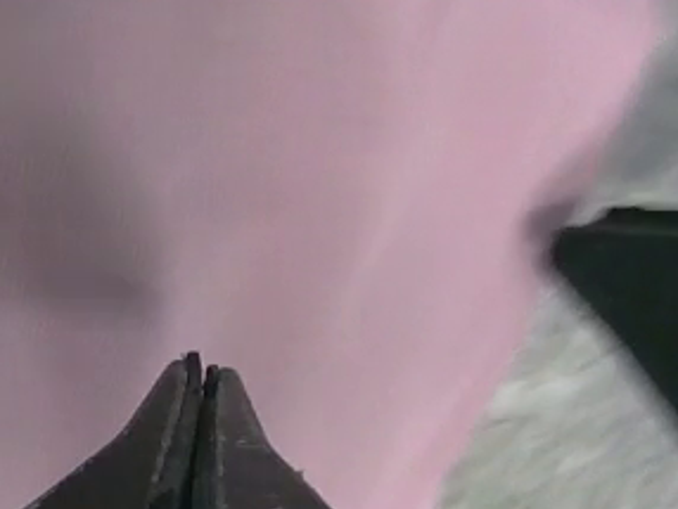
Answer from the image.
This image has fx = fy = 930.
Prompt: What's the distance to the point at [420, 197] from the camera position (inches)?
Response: Estimated at 9.8 inches.

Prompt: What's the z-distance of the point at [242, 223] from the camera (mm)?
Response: Maybe 221 millimeters.

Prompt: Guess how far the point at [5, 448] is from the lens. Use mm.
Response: The point at [5, 448] sits about 206 millimeters away.

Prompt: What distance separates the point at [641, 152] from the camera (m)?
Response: I'd say 0.349 meters.

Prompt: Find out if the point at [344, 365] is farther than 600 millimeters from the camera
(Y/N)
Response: N

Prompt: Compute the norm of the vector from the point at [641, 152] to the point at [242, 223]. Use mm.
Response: It's about 186 millimeters.

